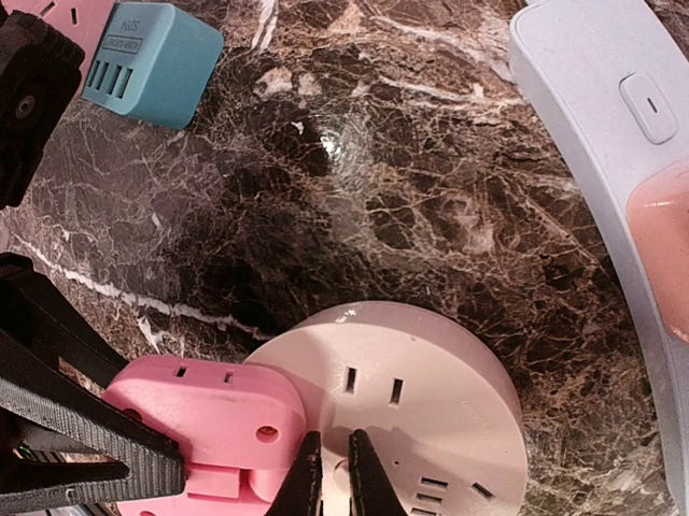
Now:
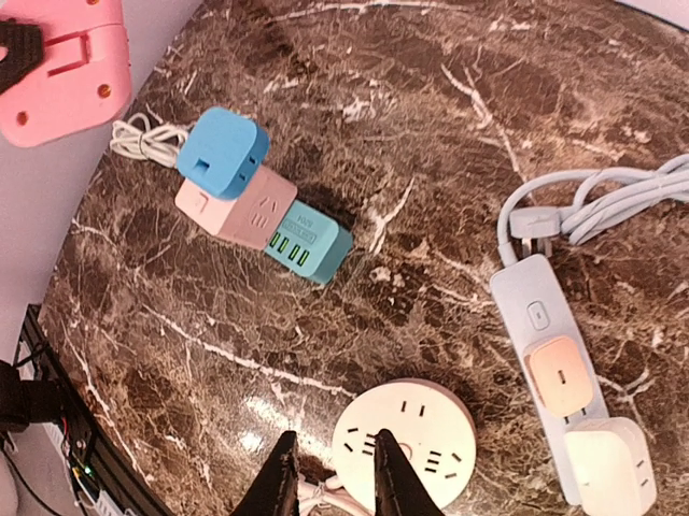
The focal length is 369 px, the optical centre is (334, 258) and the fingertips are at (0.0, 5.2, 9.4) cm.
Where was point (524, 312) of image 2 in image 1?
[615, 97]
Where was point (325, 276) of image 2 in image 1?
[167, 105]
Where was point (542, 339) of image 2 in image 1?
[670, 165]
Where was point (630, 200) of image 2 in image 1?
out of view
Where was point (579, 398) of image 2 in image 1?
out of view
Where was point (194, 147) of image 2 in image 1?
out of view
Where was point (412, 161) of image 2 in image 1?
out of view
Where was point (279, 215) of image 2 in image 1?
[92, 30]
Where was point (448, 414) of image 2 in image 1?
[455, 391]
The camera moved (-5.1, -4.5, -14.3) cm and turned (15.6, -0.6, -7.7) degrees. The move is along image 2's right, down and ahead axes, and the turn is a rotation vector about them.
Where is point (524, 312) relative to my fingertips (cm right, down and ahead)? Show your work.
Match in image 1: (615, 97)
Lens distortion: too large to triangulate
Depth by eye ≈ 21.4 cm
Right of the camera ≈ 12.2 cm
Down from the camera ≈ 3.4 cm
From the fingertips = (right, down, depth) - fingertips = (12.2, 3.4, 21.4) - (0.0, 5.2, 9.4) = (12.2, -1.8, 12.0) cm
Between the fingers? no
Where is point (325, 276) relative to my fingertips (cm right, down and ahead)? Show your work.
Match in image 1: (167, 105)
Lens distortion: large, but it has little effect on this depth
With the camera's turn undone = (167, 105) rotated by (-15.6, 0.6, 7.7) degrees = (198, 195)
Parallax in x = 198 - 325 = -127 px
Pixels from centre = 198 - 334 = -136 px
Depth = (focal length * move right - pixels from centre * move ahead) / parallax = (369 * (-5.1) - (-136) * (-14.3)) / (-127) = (-1881.9 - 1944.8) / (-127) = -3826.7 / (-127) = 30.1 cm
Right of the camera = (x - centre x) * depth / focal length = (325 - 334) * 30.1 / 369 = -0.7 cm
Down from the camera = (y - centre y) * depth / focal length = (276 - 258) * 30.1 / 369 = 1.5 cm
From the fingertips = (right, down, depth) - fingertips = (-0.7, 1.5, 30.1) - (0.0, 5.2, 9.4) = (-0.7, -3.7, 20.7) cm
Between the fingers? no
